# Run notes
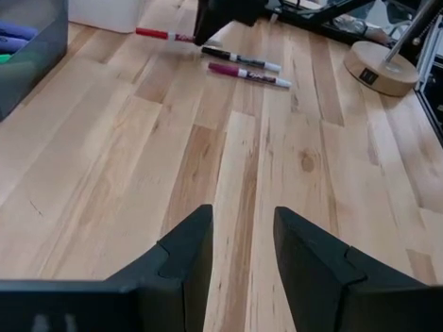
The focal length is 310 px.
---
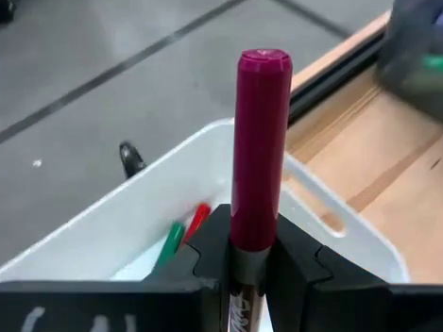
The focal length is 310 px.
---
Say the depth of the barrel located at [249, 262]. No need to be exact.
~79mm
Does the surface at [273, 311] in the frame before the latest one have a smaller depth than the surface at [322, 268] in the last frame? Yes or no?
No
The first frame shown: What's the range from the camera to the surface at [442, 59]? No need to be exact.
~725mm
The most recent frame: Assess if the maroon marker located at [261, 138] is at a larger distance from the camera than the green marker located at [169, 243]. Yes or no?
No
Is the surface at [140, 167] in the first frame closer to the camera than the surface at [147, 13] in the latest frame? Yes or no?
Yes
